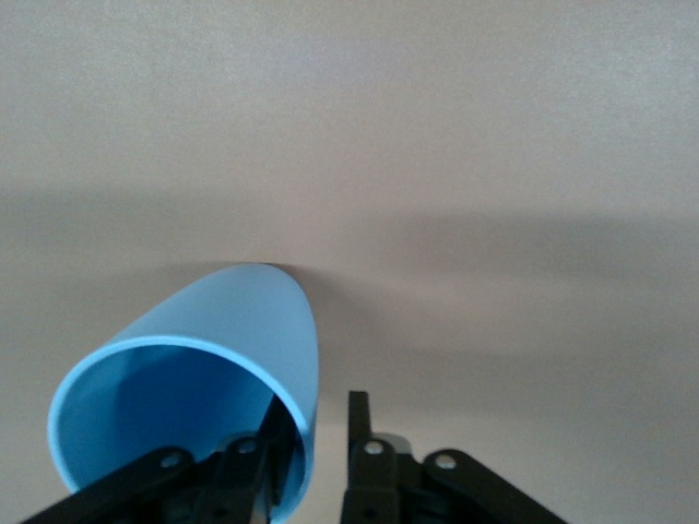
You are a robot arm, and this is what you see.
- depth of pixel x=463, y=40
Roughly is fine. Reply in plain English.
- Around 18 centimetres.
- Please tell me the depth of pixel x=477, y=259 as seen from the camera. Roughly is fine. Reply in plain English.
- Roughly 21 centimetres.
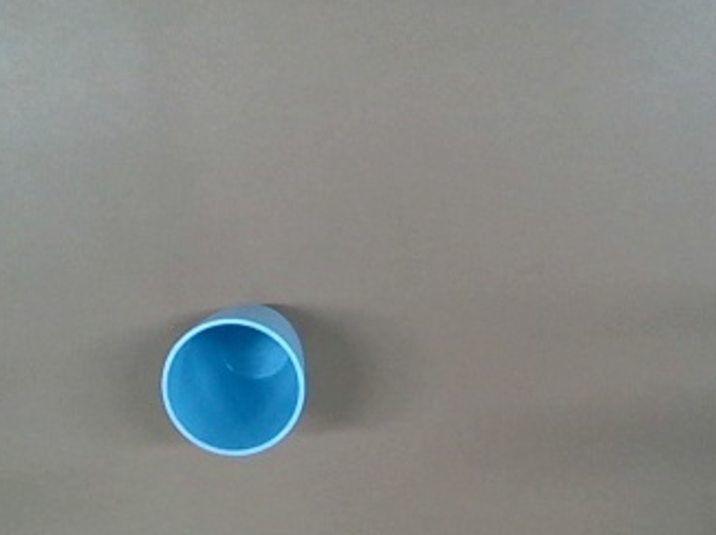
- depth of pixel x=483, y=527
Roughly is fine. Reply in plain English.
- Around 59 centimetres.
- Please tell me the depth of pixel x=479, y=364 as seen from the camera. Roughly is fine. Reply in plain English.
- Roughly 57 centimetres.
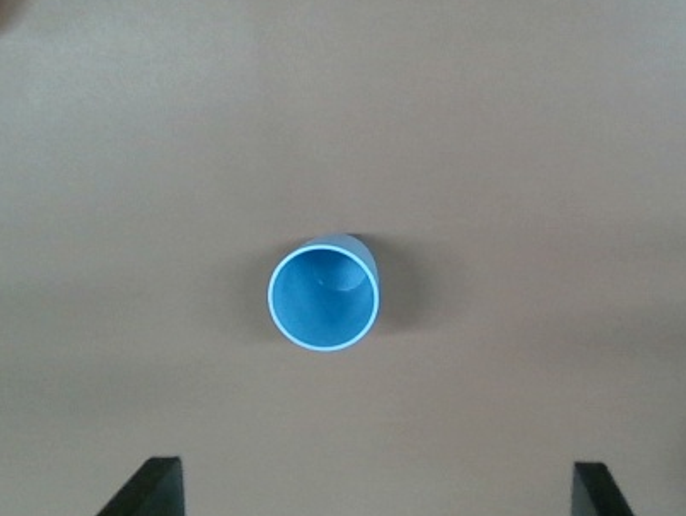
- depth of pixel x=14, y=383
Roughly is fine. Reply in plain English.
- Around 64 centimetres.
- Please tell me the depth of pixel x=101, y=193 as seen from the camera. Roughly is fine. Reply in plain English.
- Roughly 59 centimetres.
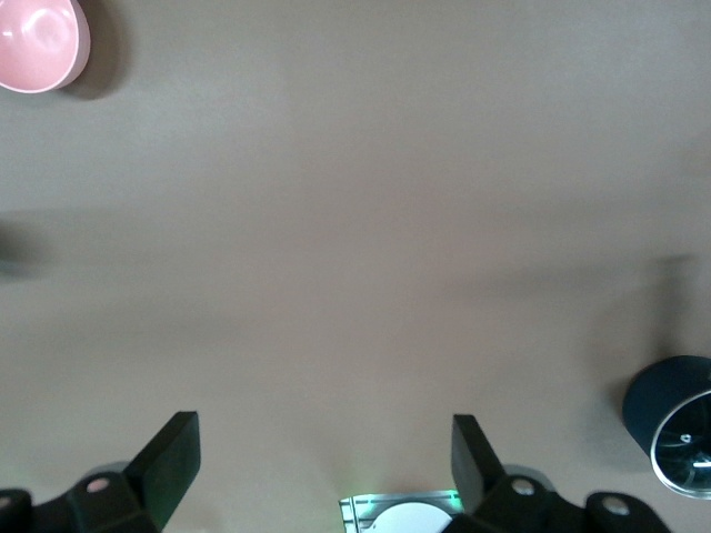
- depth of pixel x=290, y=484
Roughly is fine. Reply in plain English.
- Around 69 centimetres.
- Please tell me the depth of pixel x=470, y=148 as seen from the camera. Roughly is fine. Reply in plain English.
- Roughly 52 centimetres.
